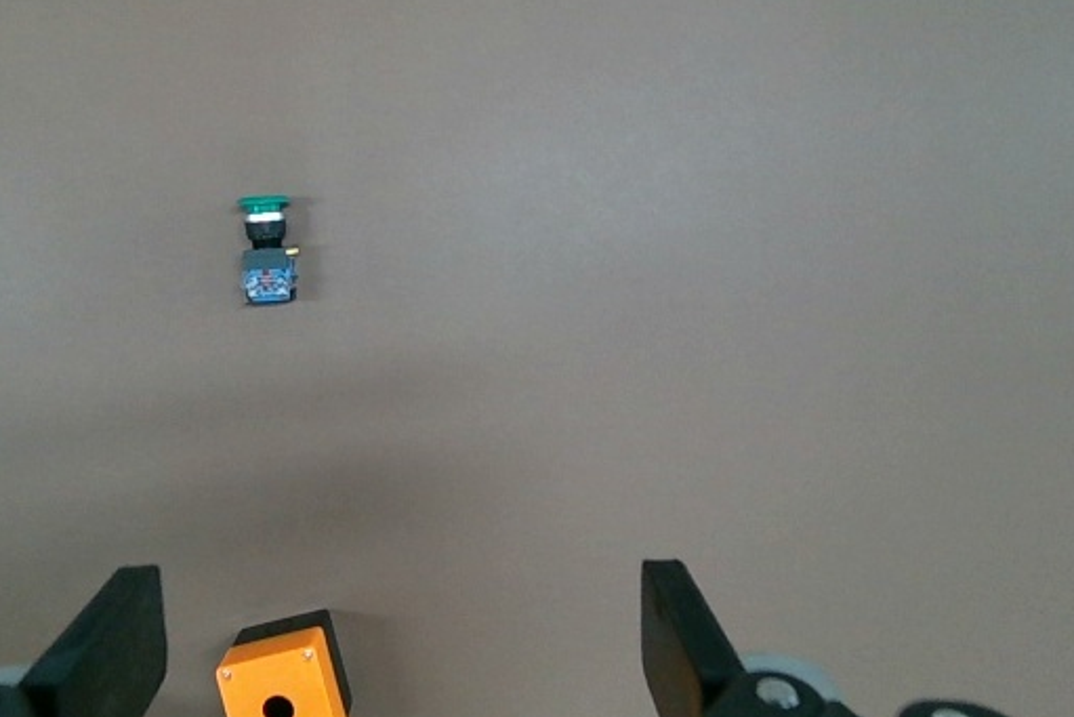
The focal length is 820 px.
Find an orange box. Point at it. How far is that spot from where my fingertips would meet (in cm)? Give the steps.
Where the fingertips would meet: at (403, 577), depth ≈ 16.4 cm
Orange box: at (280, 690), depth ≈ 56.4 cm
Forward = object depth − fingertip depth = 56.4 − 16.4 = 40.0 cm
Right of the fingertips ≈ -11.2 cm
Down from the fingertips ≈ 22.6 cm
Straight-line distance = √(forward² + right² + down²) = √(40.0² + (-11.2)² + 22.6²) = 47.3 cm
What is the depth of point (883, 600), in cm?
61.9
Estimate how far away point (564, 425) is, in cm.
61.9
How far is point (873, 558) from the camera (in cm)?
61.8
